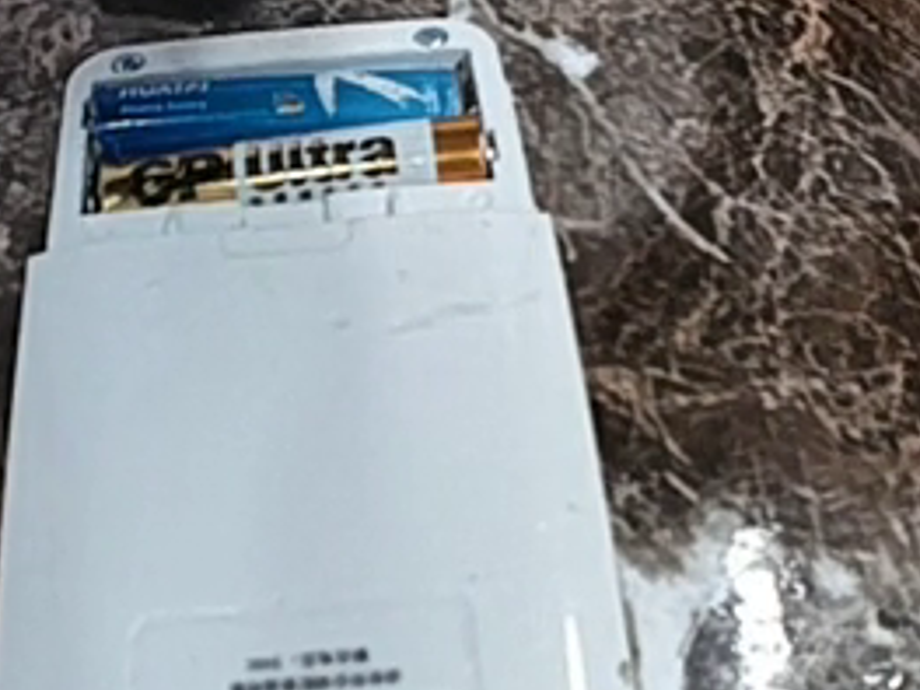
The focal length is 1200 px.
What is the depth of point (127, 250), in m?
0.119
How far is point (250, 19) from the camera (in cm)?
15.6
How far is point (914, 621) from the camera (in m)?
0.116
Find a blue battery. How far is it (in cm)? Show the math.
Position in the image: (141, 117)
Endpoints: (91, 123), (464, 89)
Apparent size = sqrt((464 - 91)^2 + (123 - 89)^2) = 375 px
True size ≈ 4.2 cm
Distance = focal length * true size / apparent size = 1200 * 4.2 / 375 = 13.4 cm
